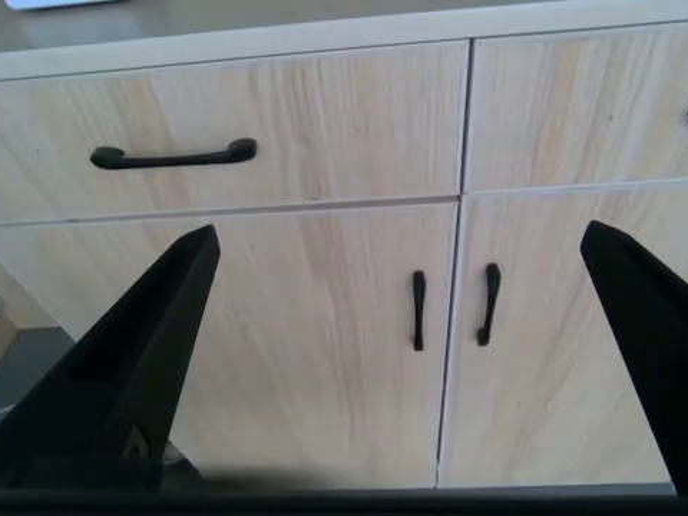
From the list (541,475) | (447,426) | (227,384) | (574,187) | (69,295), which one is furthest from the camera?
(541,475)

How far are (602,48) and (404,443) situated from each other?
0.69m

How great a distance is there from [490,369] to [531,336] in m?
0.08

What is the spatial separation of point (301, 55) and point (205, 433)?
68.3 centimetres

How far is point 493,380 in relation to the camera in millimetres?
653

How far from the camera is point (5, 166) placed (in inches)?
14.80

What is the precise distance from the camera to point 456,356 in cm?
59.9

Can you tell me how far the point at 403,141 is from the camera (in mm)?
356

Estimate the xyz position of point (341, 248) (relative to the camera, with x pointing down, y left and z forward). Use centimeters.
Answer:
(-0.9, 0.1, 44.4)

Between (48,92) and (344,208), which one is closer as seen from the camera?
(48,92)

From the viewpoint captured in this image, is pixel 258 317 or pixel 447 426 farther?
pixel 447 426

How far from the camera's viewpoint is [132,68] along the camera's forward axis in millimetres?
332

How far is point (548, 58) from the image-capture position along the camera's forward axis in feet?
1.03

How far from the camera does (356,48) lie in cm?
30.7

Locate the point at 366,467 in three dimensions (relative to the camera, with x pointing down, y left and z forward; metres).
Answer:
(0.408, -0.045, 0.923)

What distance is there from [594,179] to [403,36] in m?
0.21

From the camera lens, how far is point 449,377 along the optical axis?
642mm

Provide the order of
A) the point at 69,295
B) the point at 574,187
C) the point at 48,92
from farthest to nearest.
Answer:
the point at 69,295, the point at 574,187, the point at 48,92

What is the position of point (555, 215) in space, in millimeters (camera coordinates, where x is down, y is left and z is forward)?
(-39, -193, 423)

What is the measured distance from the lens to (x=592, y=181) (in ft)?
1.30

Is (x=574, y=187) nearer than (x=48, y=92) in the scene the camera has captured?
No

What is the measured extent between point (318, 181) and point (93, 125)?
6.46 inches

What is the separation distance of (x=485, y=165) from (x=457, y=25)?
116 mm
